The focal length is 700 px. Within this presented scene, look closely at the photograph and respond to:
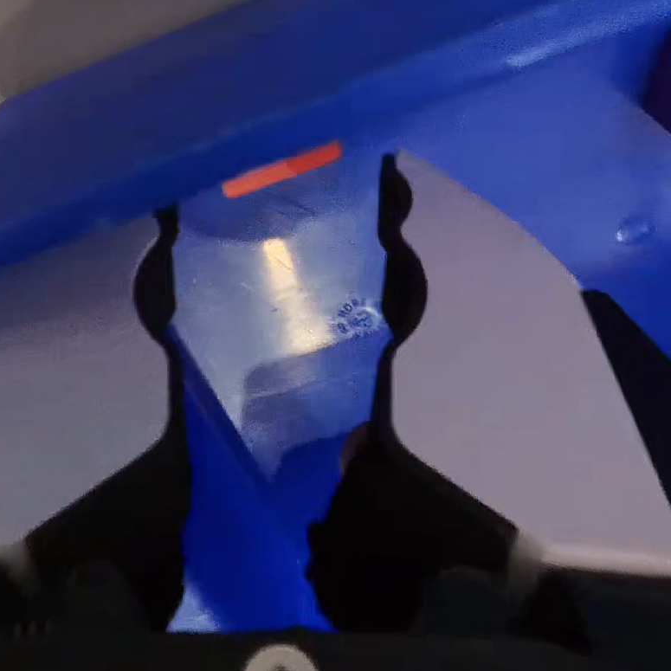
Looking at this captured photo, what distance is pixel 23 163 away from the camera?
75mm

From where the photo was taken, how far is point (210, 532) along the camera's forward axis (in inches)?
7.17

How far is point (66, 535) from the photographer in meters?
0.07

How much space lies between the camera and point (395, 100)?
0.05 metres

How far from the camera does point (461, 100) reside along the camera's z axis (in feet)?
0.52

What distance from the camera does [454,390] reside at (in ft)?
0.27

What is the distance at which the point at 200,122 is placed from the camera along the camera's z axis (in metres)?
0.06
